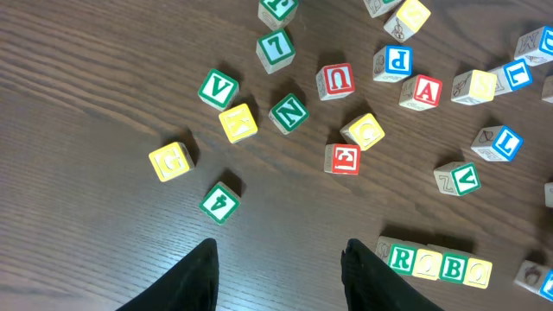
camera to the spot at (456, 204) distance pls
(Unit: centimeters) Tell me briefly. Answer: The spot at (456, 204) is at a depth of 33.5 cm.
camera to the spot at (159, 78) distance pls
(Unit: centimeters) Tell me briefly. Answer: The spot at (159, 78) is at a depth of 29.6 cm.
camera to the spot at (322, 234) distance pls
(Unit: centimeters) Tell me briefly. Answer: The spot at (322, 234) is at a depth of 31.6 cm.
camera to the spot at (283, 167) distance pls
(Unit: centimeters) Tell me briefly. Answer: The spot at (283, 167) is at a depth of 31.1 cm.
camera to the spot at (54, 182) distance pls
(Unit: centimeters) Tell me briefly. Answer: The spot at (54, 182) is at a depth of 28.3 cm.
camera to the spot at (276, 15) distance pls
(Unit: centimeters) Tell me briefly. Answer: The spot at (276, 15) is at a depth of 27.9 cm.
